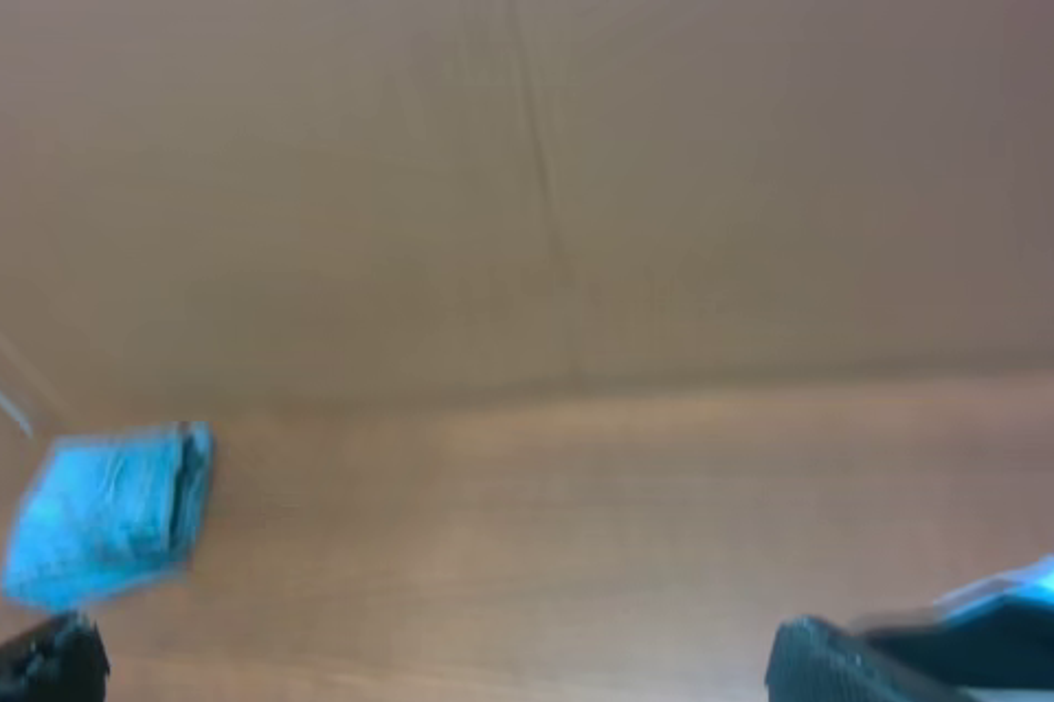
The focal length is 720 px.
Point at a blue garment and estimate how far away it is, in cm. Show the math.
Pixel: (117, 496)
Endpoints: (16, 530), (203, 507)
Size in pixels = sqrt((203 - 16)**2 + (530 - 507)**2) = 188 px
Actual size ~ 24.1 cm
Depth = focal length * actual size / size in pixels = 720 * 24.1 / 188 = 92.3 cm
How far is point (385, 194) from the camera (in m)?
0.753
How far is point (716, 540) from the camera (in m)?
0.693
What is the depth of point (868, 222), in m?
0.681
